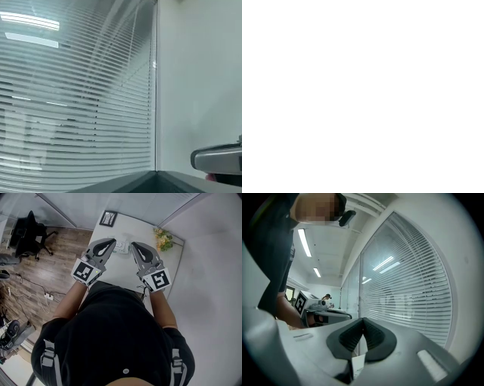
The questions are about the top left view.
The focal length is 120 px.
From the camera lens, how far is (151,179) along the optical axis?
0.09 meters

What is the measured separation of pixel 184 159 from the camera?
527 mm

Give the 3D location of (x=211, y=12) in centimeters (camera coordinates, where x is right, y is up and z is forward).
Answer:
(64.1, 71.7, 65.4)

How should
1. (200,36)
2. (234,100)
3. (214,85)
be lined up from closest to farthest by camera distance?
1. (234,100)
2. (214,85)
3. (200,36)

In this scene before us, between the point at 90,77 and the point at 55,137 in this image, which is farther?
the point at 90,77

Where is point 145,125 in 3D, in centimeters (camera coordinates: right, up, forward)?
(12.2, -15.1, 57.8)

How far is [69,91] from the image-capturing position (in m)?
0.49

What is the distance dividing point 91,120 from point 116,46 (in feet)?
1.28

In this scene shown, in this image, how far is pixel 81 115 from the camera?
0.49 m

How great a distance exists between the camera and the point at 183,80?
2.344 feet

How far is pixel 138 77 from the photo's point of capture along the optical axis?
0.63 metres

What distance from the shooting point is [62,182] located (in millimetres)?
386

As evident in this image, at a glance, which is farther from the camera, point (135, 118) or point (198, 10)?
point (198, 10)

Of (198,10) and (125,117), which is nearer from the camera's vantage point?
(125,117)

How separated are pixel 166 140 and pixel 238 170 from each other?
547 millimetres

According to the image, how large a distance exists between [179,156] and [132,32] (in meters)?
0.79

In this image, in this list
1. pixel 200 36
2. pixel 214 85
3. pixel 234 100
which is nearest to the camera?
pixel 234 100

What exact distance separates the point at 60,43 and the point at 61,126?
362 mm

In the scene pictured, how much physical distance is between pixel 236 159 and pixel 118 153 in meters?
0.49

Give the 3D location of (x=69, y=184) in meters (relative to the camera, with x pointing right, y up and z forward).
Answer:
(-0.226, -0.326, 0.390)

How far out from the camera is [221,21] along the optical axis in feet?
1.86

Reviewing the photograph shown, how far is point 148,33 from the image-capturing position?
73.9 centimetres

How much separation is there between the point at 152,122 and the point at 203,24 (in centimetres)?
86.1
